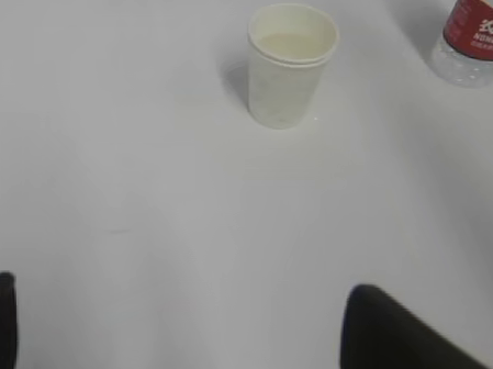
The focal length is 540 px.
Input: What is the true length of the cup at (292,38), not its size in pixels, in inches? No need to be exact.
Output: 4 in end to end.
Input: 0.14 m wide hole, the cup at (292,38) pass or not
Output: Yes.
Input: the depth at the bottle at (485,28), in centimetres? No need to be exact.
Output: It's 45 cm away.
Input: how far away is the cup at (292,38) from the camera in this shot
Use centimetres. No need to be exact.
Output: Looks like 44 cm.
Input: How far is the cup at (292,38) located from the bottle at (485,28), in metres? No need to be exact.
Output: It's about 0.16 m.
